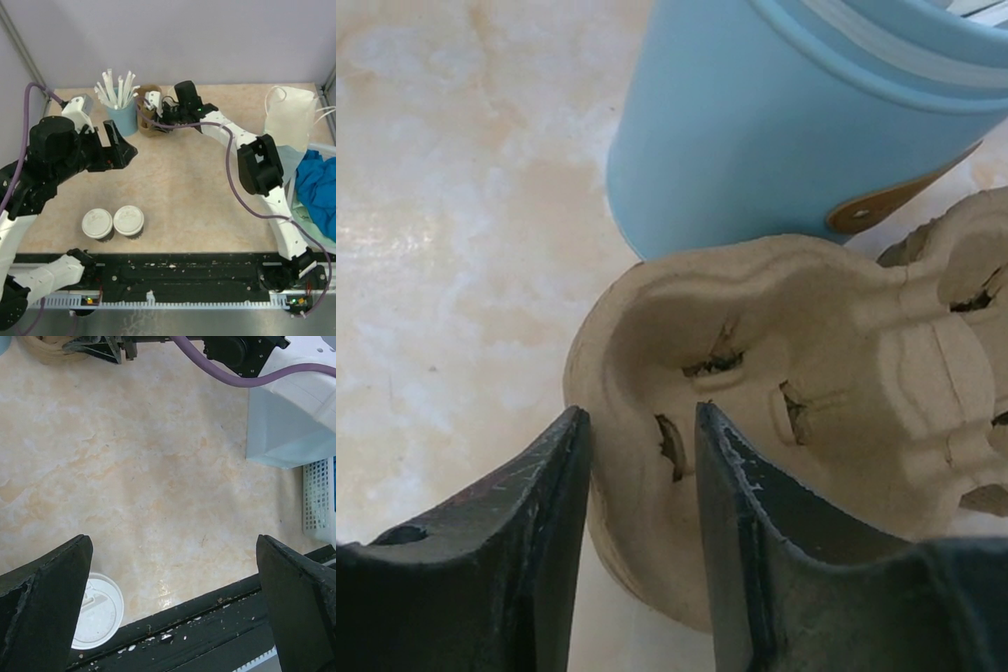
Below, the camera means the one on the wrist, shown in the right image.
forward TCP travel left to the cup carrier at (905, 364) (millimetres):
30
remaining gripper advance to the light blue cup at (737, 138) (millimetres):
66
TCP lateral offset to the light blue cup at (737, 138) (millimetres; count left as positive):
-25
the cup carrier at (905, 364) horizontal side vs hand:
right
